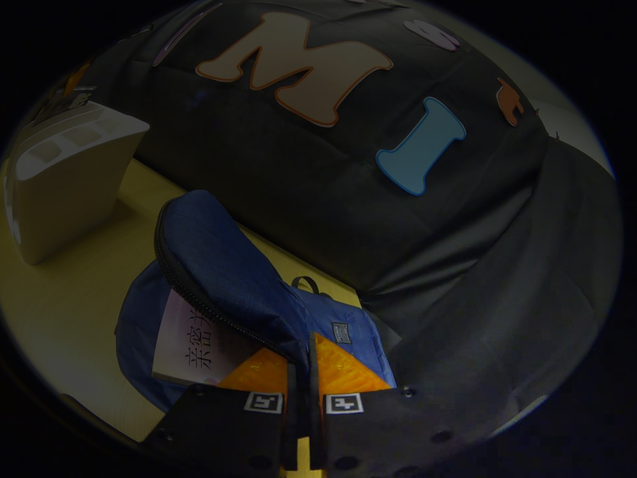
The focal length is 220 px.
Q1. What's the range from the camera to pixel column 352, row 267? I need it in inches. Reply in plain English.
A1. Pixel column 352, row 267 is at a depth of 22.9 inches.

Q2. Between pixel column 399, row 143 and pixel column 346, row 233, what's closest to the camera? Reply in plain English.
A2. Of pixel column 346, row 233 and pixel column 399, row 143, the one nearer the lens is pixel column 399, row 143.

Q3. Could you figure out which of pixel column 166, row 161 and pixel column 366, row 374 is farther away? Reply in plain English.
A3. Comparing how far pixel column 166, row 161 and pixel column 366, row 374 are from the camera, the farther is pixel column 166, row 161.

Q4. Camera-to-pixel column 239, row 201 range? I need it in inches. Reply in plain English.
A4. From where the picture was taken, pixel column 239, row 201 is about 19.0 inches away.

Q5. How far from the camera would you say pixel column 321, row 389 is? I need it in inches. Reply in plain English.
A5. Pixel column 321, row 389 sits 2.9 inches from the camera.

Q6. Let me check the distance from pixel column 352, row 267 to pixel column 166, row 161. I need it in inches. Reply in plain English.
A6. As the crow flies, pixel column 352, row 267 to pixel column 166, row 161 is 23.7 inches.

